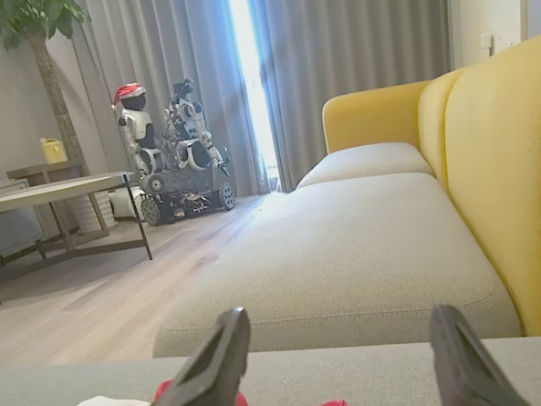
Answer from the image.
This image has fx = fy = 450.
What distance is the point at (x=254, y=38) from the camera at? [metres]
Around 3.750 m.
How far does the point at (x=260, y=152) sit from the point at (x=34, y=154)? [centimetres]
Roughly 162.0 cm.
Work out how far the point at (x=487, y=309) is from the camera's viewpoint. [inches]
Around 23.0 in.
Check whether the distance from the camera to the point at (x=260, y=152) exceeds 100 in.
Yes.
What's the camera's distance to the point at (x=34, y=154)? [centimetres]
The depth is 346.2 cm.
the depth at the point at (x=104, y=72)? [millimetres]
4052 mm, roughly.
